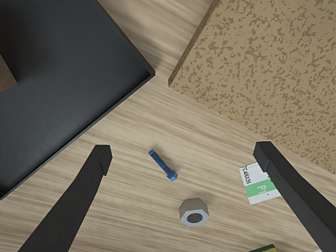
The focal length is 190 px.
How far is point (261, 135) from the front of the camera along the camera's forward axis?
8.16 inches

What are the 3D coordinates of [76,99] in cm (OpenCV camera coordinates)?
(-9.6, -2.8, 19.9)

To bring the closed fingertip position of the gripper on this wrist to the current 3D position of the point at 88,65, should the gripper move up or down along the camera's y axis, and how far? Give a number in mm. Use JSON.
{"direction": "up", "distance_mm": 74}

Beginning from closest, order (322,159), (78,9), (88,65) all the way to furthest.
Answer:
1. (78,9)
2. (88,65)
3. (322,159)

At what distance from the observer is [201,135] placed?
233 millimetres

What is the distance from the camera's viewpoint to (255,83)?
177mm

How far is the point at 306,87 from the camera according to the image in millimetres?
181

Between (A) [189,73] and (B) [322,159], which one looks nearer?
(A) [189,73]

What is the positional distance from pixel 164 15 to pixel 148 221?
296mm

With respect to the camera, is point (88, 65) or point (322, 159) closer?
point (88, 65)

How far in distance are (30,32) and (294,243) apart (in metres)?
0.52

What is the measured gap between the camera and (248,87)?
7.02 inches

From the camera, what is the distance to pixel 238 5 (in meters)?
0.14

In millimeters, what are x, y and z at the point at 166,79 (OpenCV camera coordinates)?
(-2, -48, 196)

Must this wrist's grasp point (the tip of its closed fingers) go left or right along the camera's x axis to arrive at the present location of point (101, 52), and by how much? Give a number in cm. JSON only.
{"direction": "left", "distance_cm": 7.2}

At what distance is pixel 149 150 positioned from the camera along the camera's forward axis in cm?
24.1

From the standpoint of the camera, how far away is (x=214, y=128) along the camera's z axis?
22.9 cm

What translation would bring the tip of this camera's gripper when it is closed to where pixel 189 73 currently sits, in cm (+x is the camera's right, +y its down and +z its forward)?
(0.9, -6.2, 3.9)

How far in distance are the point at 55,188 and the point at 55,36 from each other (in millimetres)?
202

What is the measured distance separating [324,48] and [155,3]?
0.15m

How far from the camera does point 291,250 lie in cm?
38.6

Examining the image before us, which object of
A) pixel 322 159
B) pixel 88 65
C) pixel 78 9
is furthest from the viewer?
pixel 322 159

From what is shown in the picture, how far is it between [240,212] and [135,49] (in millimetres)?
295

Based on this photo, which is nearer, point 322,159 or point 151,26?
point 151,26

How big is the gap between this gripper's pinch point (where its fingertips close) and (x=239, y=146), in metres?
0.14

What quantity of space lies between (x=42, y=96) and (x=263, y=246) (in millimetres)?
449

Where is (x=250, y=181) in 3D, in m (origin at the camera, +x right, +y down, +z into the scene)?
(0.119, 0.081, 0.278)
